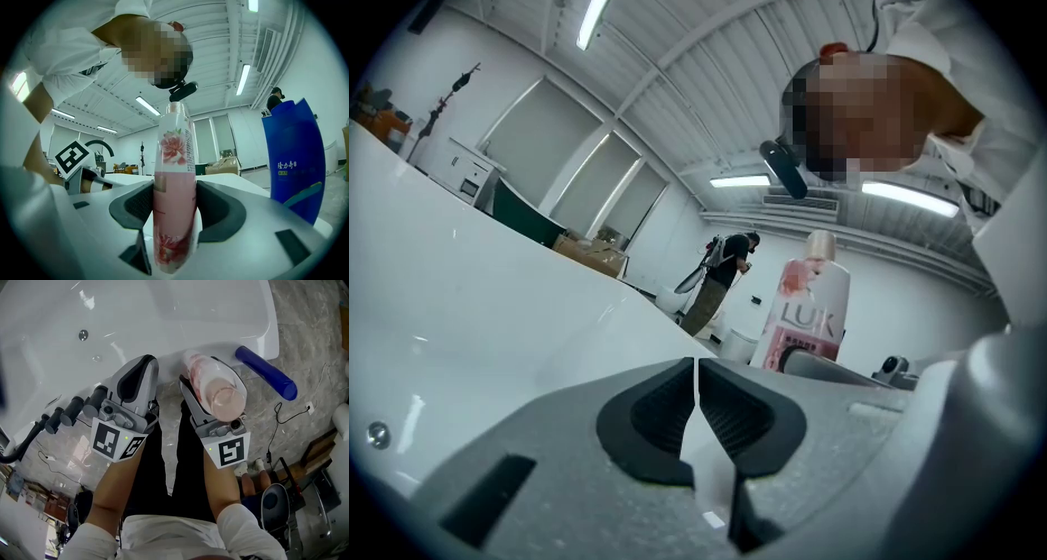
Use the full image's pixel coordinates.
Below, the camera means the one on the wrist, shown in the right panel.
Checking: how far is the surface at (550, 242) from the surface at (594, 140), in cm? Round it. 214 centimetres
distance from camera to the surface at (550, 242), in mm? 1983 millimetres
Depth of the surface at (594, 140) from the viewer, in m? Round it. 2.33 metres
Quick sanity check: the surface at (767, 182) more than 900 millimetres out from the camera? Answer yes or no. Yes
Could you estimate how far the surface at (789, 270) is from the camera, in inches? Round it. 6 inches
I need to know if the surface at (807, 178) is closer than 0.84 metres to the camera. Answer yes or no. No
